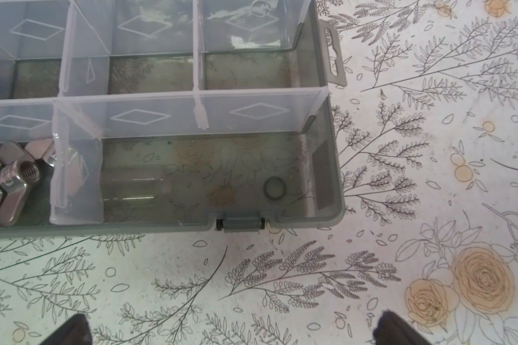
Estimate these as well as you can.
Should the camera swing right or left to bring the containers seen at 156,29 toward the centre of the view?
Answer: left
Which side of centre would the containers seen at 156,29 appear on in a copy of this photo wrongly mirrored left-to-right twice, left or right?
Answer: left
